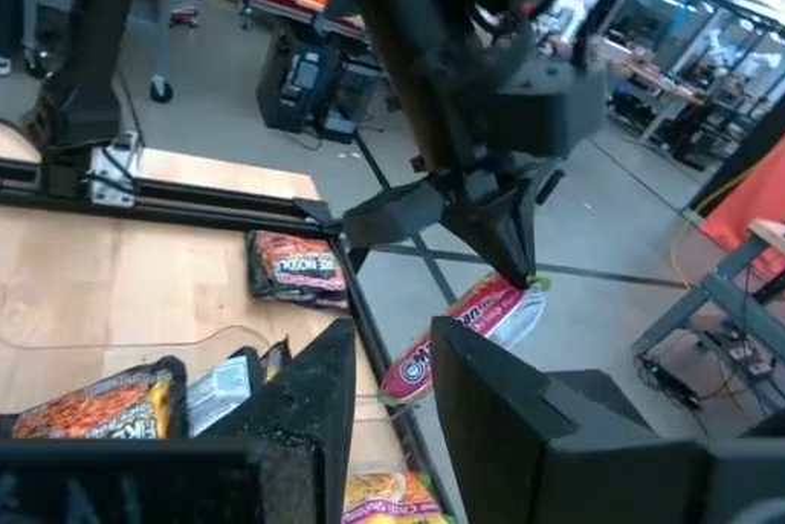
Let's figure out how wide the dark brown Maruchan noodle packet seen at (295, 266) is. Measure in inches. 5.1 in.
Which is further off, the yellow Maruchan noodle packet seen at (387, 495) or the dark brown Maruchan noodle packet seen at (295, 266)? The dark brown Maruchan noodle packet.
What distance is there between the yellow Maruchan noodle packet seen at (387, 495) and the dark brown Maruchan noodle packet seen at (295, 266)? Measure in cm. 30.7 cm.
